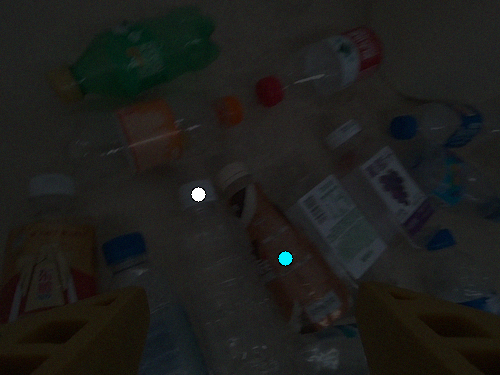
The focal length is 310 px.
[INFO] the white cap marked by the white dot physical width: 19 mm
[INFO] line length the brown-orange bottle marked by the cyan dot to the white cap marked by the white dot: 91 mm
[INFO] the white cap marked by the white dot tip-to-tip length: 31 mm
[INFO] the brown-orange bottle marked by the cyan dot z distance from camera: 256 mm
